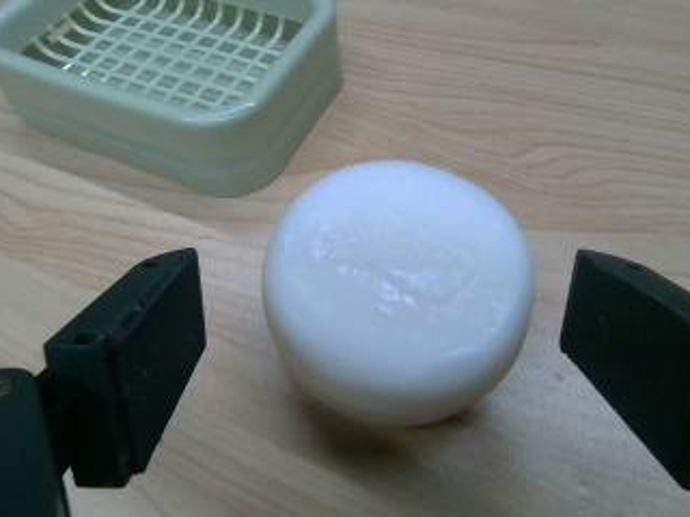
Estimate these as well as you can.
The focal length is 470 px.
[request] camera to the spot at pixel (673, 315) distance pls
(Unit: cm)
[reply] 7.0 centimetres.
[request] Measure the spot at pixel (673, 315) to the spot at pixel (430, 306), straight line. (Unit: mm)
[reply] Around 44 millimetres, point to point.
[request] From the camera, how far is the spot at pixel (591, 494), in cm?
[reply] Estimated at 11.4 centimetres.
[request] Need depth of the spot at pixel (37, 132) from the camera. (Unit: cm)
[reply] Maybe 18.7 centimetres.
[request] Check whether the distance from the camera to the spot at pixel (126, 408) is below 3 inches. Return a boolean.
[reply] True
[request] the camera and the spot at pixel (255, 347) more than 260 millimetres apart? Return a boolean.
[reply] False
